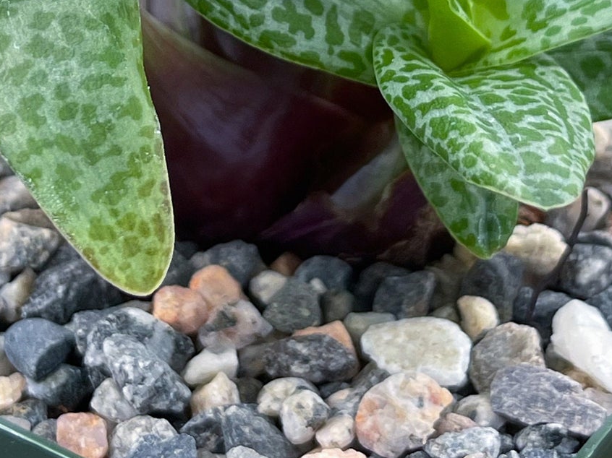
Question: Quick one: depth of the lance-shaped leaf at pixel (65, 78) (m)? Answer in JSON.
Answer: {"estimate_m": 0.191}

